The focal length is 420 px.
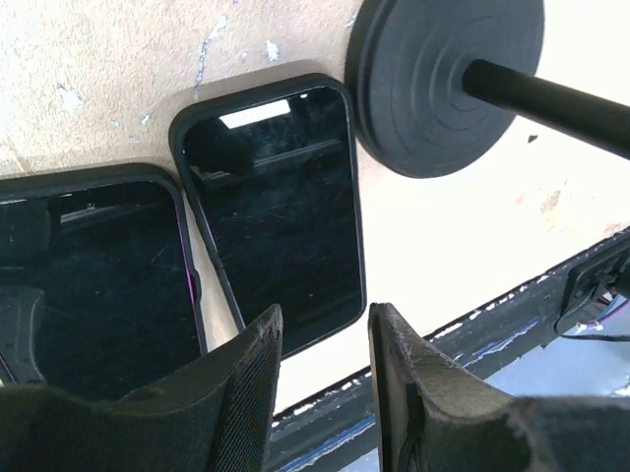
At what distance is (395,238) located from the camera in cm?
25.4

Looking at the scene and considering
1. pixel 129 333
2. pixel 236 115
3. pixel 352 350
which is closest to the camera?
pixel 236 115

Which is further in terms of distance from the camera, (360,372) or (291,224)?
(360,372)

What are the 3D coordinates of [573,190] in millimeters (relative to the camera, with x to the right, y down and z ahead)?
(212, -38, 328)

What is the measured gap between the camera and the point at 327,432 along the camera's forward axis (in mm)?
330

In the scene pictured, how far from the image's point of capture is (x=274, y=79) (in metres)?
0.170

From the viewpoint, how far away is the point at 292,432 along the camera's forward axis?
308 mm

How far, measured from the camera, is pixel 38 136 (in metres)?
0.145

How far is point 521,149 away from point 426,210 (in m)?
0.081

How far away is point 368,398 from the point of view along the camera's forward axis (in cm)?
33.5

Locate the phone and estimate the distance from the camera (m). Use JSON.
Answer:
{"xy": [273, 206], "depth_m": 0.190}

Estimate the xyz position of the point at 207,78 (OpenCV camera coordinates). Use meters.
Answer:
(-0.039, -0.057, 0.158)

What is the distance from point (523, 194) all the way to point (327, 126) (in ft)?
0.614

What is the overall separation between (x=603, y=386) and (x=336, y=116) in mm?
834

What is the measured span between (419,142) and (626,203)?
327 millimetres

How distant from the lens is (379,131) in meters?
0.187

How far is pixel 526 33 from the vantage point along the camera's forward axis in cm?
19.2

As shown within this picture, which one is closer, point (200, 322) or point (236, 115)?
point (236, 115)
